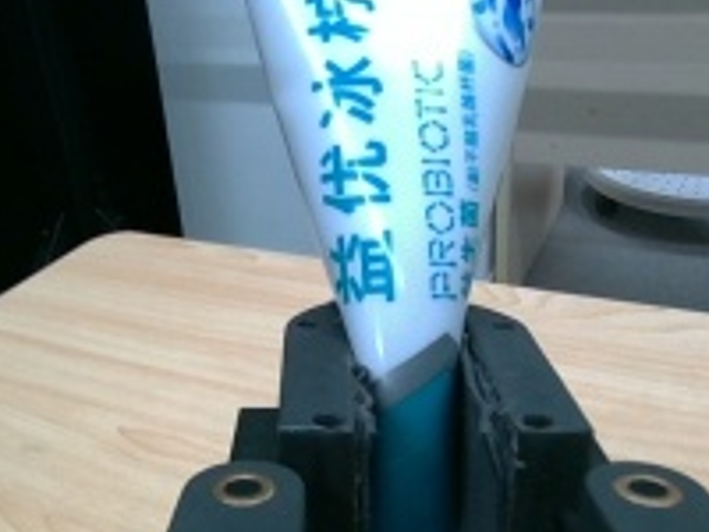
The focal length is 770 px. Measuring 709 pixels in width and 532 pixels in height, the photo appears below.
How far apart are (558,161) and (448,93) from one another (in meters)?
1.375

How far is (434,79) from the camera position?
3.49 inches

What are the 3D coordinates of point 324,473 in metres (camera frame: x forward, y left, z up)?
(0.076, 0.003, -0.021)

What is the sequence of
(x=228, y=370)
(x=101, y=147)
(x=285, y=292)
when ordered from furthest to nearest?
(x=101, y=147) → (x=285, y=292) → (x=228, y=370)

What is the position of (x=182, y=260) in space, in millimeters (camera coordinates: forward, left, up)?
(496, 111, 3)

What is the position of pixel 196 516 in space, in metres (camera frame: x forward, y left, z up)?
(0.065, 0.014, -0.022)

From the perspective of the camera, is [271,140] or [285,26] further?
[271,140]

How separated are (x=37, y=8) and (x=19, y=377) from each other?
1102mm

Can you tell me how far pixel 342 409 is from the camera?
0.259ft

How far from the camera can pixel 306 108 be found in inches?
3.51

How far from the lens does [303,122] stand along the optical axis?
9.0 cm

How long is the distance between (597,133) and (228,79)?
72.4cm

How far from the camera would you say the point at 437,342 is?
9.1 cm

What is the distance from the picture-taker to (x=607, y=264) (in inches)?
67.79

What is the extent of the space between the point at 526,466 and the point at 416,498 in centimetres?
2.0

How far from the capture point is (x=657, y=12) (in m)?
1.223

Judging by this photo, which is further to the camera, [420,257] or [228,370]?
[228,370]

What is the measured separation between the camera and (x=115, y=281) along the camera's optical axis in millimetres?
475

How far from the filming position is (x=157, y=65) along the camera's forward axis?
5.354 feet

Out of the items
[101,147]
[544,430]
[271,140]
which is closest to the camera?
[544,430]

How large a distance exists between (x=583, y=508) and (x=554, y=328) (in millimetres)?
330

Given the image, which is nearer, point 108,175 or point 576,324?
point 576,324

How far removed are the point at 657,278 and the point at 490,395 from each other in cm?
167.8
